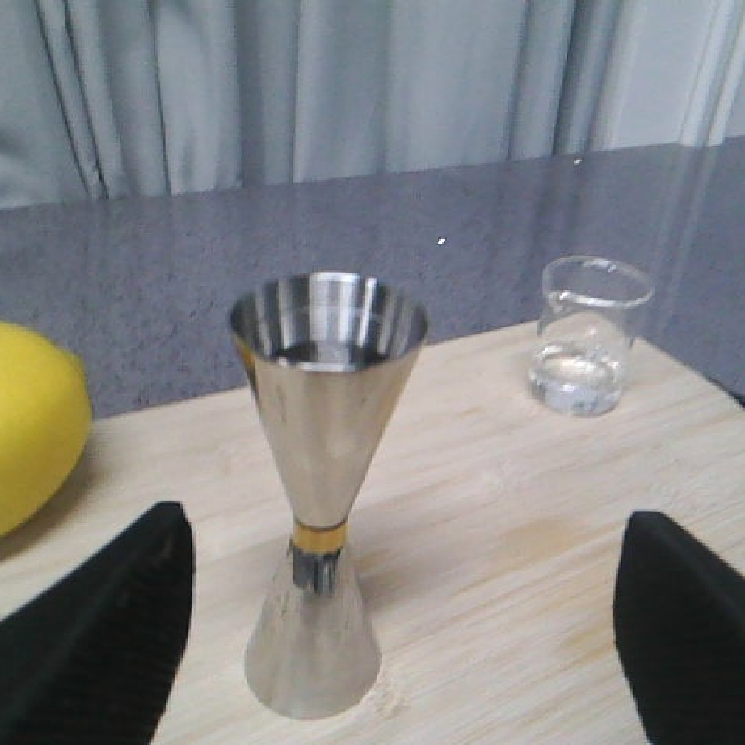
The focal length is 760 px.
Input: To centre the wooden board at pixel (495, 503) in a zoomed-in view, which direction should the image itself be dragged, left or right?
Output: left
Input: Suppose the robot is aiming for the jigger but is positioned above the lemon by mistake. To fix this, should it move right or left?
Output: right
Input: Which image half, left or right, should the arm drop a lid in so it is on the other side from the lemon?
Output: right
